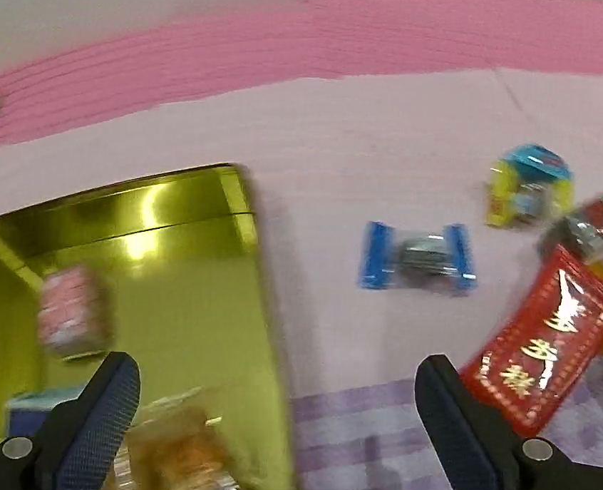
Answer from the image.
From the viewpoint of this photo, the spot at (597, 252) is 210 mm away.
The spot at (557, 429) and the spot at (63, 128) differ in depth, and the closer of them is the spot at (557, 429).
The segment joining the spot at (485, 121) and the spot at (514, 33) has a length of 164 mm.
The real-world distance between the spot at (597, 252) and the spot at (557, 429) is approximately 101 mm.
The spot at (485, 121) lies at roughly 312 mm from the camera.
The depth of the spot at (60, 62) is 400 mm.
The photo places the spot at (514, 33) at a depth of 381 mm.
